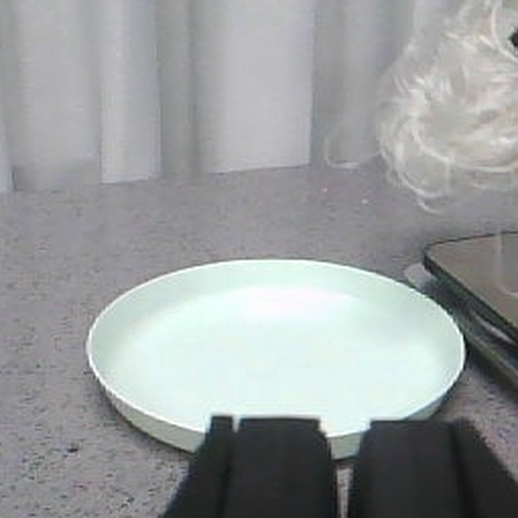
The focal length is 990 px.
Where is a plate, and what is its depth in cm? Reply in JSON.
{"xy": [250, 338], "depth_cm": 52.2}
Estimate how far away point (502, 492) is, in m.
0.097
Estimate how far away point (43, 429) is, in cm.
44.6
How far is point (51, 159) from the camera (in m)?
0.750
